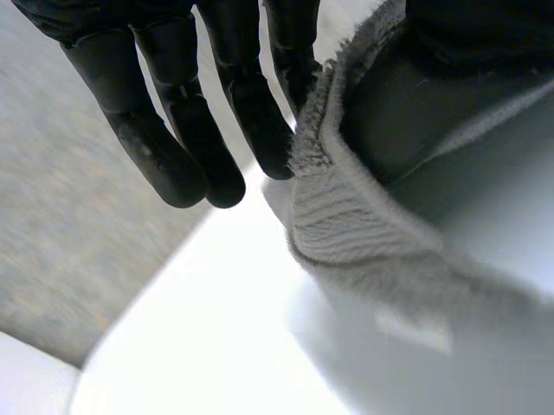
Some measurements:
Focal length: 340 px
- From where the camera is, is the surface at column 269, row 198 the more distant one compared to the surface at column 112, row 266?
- no
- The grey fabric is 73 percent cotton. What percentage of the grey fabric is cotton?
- 73 percent
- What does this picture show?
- Black robotic fingers are next to a fuzzy grey piece of fabric over a bright white surface, with a blurry grey-beige area behind.
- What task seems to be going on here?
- A robot hand seems to be handling a piece of grey cloth.
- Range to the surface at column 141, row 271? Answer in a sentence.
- The depth of the surface at column 141, row 271 is 613mm.
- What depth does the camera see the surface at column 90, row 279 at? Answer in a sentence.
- Along the camera's viewing axis, the surface at column 90, row 279 is 585mm out.
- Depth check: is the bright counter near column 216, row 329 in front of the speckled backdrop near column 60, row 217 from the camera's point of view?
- yes
